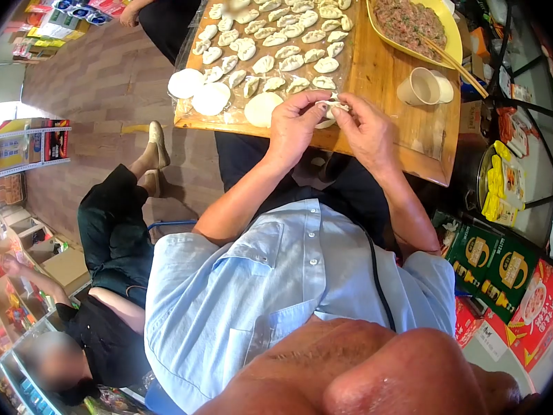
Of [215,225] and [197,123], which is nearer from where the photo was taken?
[215,225]

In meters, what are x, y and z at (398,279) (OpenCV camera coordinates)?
(0.168, 0.097, 0.244)

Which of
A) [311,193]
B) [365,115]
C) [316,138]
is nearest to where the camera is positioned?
[365,115]

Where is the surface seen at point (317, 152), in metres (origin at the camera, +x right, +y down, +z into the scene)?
(0.209, -0.277, 1.041)

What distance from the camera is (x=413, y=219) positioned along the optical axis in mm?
321

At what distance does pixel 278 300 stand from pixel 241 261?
0.083 metres

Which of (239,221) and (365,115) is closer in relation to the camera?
(365,115)

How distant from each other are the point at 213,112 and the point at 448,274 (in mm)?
555

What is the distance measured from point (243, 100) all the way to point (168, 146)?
944mm

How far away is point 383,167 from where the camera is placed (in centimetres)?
28.9

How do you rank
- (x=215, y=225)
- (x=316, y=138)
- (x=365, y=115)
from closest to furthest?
(x=365, y=115), (x=215, y=225), (x=316, y=138)

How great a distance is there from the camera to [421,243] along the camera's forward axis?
32.3 cm

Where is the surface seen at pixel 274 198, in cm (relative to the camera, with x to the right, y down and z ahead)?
(-0.4, -2.3, 50.8)

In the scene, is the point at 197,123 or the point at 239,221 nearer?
the point at 239,221

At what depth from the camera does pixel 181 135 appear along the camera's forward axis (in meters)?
1.077

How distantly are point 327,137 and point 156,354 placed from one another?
17.51 inches

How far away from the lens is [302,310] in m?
0.186

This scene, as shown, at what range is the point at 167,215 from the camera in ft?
4.049

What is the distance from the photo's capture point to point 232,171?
528mm

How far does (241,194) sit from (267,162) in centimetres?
6.8

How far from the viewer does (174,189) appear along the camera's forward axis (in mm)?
1178

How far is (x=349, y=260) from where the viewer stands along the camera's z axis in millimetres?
281

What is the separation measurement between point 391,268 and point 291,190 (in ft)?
1.039
